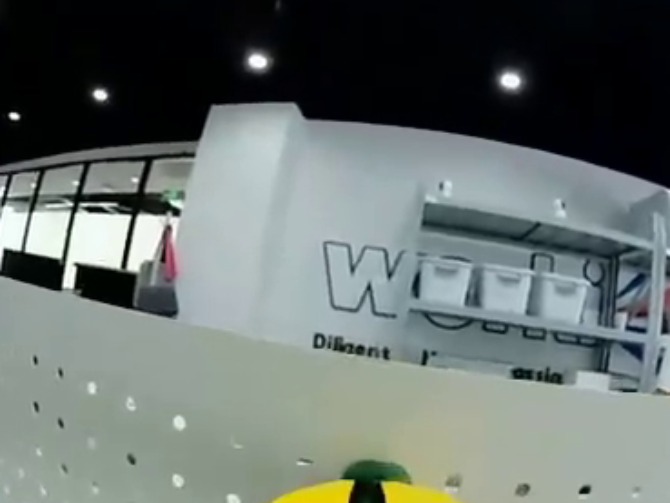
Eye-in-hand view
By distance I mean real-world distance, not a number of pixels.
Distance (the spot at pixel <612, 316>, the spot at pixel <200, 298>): 2.91 m.
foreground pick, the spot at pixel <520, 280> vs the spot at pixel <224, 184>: The spot at pixel <520, 280>.
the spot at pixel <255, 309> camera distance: 2.50 m.
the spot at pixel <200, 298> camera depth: 2.50 m.
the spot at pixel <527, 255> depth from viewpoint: 2.44 m.
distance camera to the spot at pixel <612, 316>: 2.19 m.
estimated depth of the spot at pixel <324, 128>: 2.88 m.
